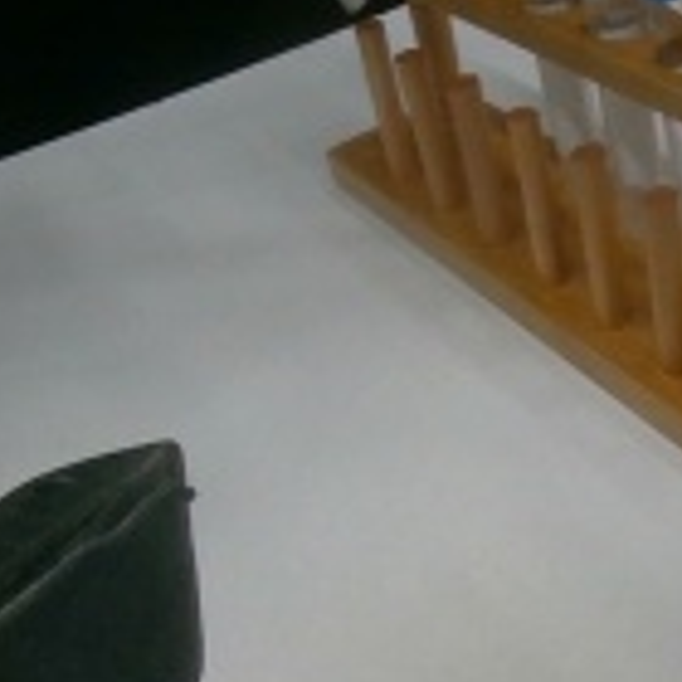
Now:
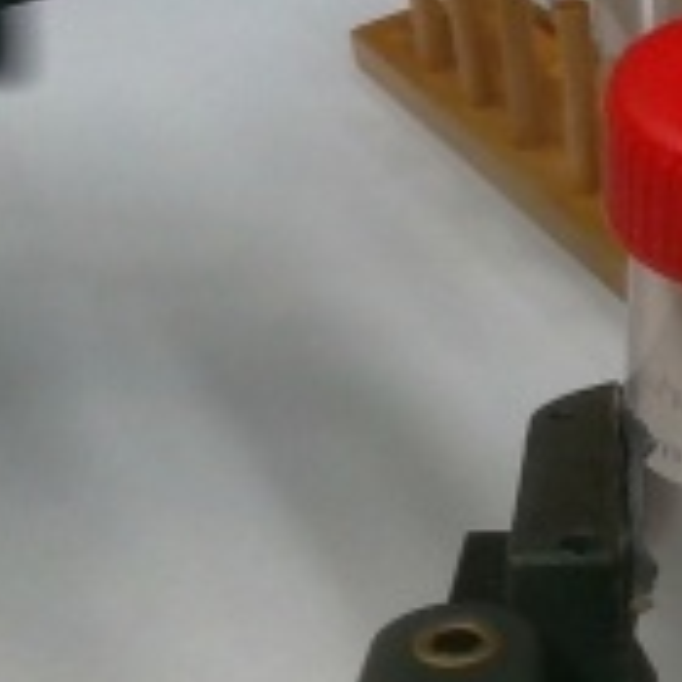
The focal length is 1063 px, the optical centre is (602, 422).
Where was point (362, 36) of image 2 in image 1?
[338, 155]
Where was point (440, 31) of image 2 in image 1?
[408, 145]
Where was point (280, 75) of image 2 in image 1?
[263, 198]
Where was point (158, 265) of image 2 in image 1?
[156, 388]
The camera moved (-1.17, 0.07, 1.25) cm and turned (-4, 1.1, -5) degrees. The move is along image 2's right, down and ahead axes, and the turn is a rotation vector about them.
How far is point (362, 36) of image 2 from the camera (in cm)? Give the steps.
Same point in image 1: (338, 155)
Lens distortion: small
With the camera's turn undone = (338, 155) rotated by (4, -1.1, 5) degrees = (339, 49)
Disparity in x = 339 - 362 = -23 px
Pixels from centre = 339 - 602 = -263 px
Depth = (focal length · move right - pixels from centre · move ahead) / disparity = (1063 · (-1.17) - (-263) · 1.25) / (-23) = (-1243.71 - (-328.75)) / (-23) = -914.96 / (-23) = 39.8 cm
